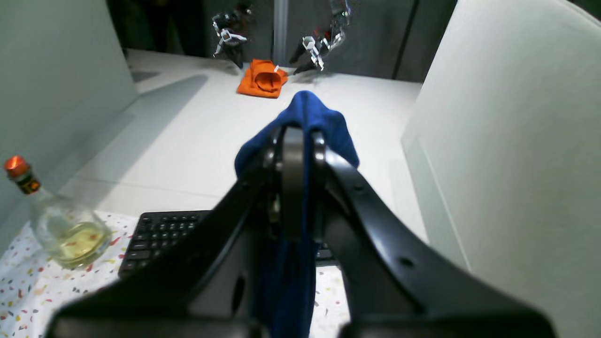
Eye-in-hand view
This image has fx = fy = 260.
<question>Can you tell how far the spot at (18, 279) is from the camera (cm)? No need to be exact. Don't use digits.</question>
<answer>forty-five centimetres</answer>
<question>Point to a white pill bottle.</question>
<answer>no white pill bottle visible</answer>
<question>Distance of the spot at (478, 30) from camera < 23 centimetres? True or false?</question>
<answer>false</answer>
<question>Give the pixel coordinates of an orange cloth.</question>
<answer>(262, 80)</answer>
